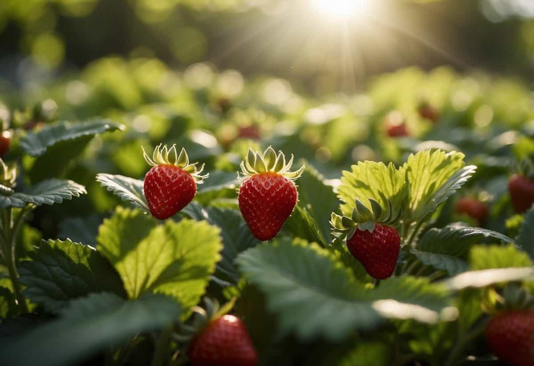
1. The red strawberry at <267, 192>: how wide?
approx. 28 mm
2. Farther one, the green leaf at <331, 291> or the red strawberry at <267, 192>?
the red strawberry
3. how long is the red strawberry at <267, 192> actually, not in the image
approx. 45 mm
